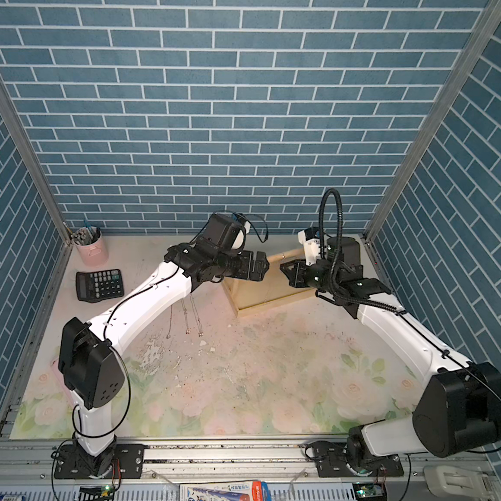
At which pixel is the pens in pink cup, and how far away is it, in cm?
(83, 235), 98.9 cm
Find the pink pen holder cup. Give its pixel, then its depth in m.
(96, 254), 1.076 m
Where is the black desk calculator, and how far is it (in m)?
(97, 286), 1.052 m
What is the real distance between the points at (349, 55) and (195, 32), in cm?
38.8
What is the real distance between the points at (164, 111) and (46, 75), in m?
0.31
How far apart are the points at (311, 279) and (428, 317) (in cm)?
49.4
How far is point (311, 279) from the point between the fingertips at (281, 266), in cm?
12.6
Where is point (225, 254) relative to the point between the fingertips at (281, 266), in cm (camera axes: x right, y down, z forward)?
-16.0, -2.7, -17.9
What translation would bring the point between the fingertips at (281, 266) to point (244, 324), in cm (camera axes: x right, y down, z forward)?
-8.5, 18.2, 14.2
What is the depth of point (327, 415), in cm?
82.8
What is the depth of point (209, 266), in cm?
57.9
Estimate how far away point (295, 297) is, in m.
1.02
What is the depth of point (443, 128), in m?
0.90
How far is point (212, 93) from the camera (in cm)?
86.0
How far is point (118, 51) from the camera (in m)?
0.79
